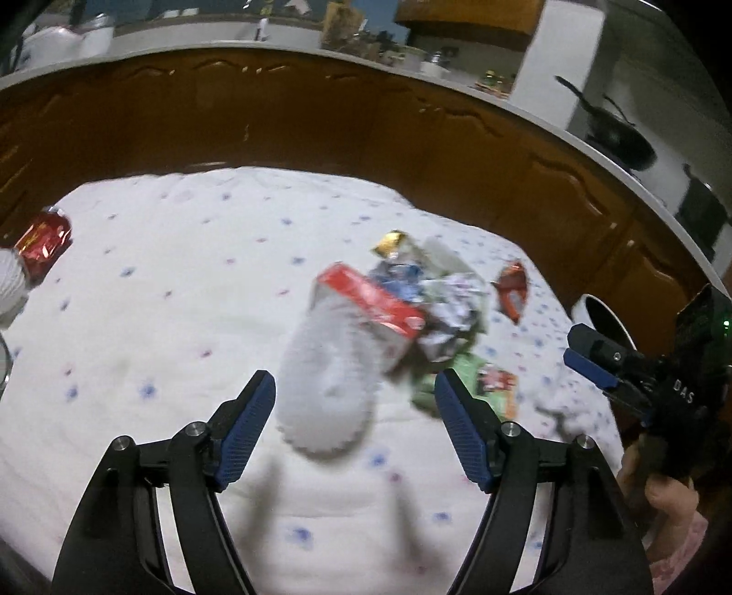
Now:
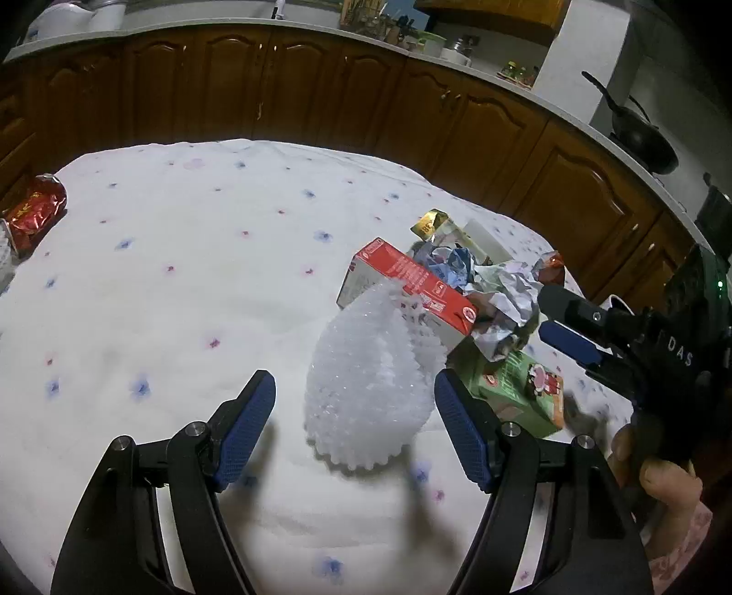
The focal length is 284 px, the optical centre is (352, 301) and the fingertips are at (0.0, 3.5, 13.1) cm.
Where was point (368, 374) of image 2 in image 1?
[324, 375]
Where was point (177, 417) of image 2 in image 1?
[178, 414]
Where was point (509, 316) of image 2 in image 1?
[447, 323]
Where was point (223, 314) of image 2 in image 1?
[213, 330]
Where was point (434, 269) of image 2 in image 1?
[388, 285]
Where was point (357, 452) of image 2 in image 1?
[318, 438]
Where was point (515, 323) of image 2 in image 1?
[456, 328]
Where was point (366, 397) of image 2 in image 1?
[323, 394]
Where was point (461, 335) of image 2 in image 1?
[409, 340]
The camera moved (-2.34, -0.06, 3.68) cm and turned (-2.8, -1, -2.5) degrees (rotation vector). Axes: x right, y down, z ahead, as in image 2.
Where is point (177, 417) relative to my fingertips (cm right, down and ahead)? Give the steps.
Same point in image 1: (178, 414)
Lens distortion: significant, but it mostly cancels in the depth
Without the rotation = (178, 414) rotated by (2.8, 1, 2.5) degrees = (183, 390)
Shift in y = 390 - 417 = -27 px
Pixels from centre = 390 - 301 = 89 px
Depth = (focal length * move down - pixels from centre * move ahead) / shift = (284 * (-0.06) - 89 * 3.68) / (-27) = (-17.04 - 327.52) / (-27) = -344.56 / (-27) = 12.8 cm
Right of the camera ≈ -9.9 cm
Down from the camera ≈ 6.5 cm
Offset = (right, down, depth) - fingertips = (-9.9, 6.5, 12.8) - (0.0, 3.5, 13.1) = (-9.9, 3.0, -0.3) cm
Is that point where the fingertips would close? no
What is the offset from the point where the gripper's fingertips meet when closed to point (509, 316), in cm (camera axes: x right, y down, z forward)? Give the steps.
Same point in image 1: (447, 323)
Lens distortion: too large to triangulate
Depth by eye ≈ 14.8 cm
Right of the camera ≈ 9.2 cm
Down from the camera ≈ 0.9 cm
Offset = (right, down, depth) - fingertips = (9.2, 0.9, 14.8) - (0.0, 3.5, 13.1) = (9.2, -2.6, 1.7) cm
Is that point where the fingertips would close? no
